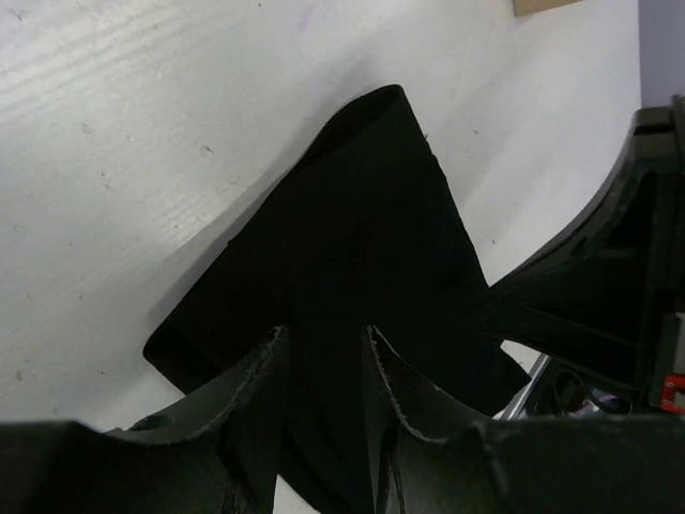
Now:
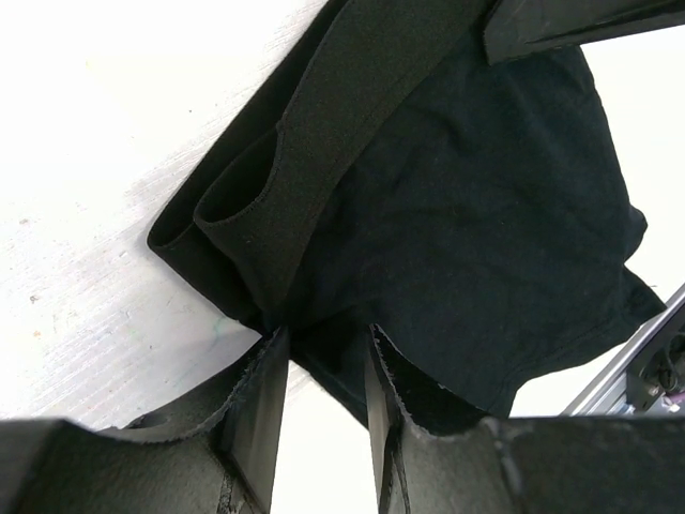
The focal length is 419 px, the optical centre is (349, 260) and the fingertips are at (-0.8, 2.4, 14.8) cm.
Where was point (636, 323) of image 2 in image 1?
[510, 394]
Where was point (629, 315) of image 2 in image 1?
[505, 388]
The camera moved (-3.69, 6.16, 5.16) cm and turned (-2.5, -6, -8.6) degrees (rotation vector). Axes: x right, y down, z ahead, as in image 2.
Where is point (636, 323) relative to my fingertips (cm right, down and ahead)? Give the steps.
In image 1: (510, 394)
Lens distortion: small
Without the rotation = (510, 394) rotated by (2.5, 6, 8.6) degrees = (538, 406)
Shift in x = 538 - 636 = -98 px
Pixels from centre = 538 - 349 = 189 px
Depth = (focal length * move right - pixels from centre * move ahead) / shift = (419 * (-3.69) - 189 * 5.16) / (-98) = (-1546.11 - 975.24) / (-98) = -2521.35 / (-98) = 25.7 cm
Right of the camera ~ 17.9 cm
Down from the camera ~ 3.9 cm
From the fingertips = (right, down, depth) - fingertips = (17.9, 3.9, 25.7) - (-0.8, 2.4, 14.8) = (18.7, 1.5, 10.9) cm
Between the fingers? no
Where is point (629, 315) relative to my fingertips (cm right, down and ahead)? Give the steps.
In image 1: (505, 388)
Lens distortion: small
Without the rotation = (505, 388) rotated by (2.5, 6, 8.6) degrees = (534, 399)
Shift in x = 534 - 629 = -95 px
Pixels from centre = 534 - 349 = 185 px
Depth = (focal length * move right - pixels from centre * move ahead) / shift = (419 * (-3.69) - 185 * 5.16) / (-95) = (-1546.11 - 954.6) / (-95) = -2500.71 / (-95) = 26.3 cm
Right of the camera ~ 17.9 cm
Down from the camera ~ 3.5 cm
From the fingertips = (right, down, depth) - fingertips = (17.9, 3.5, 26.3) - (-0.8, 2.4, 14.8) = (18.7, 1.1, 11.5) cm
Between the fingers? no
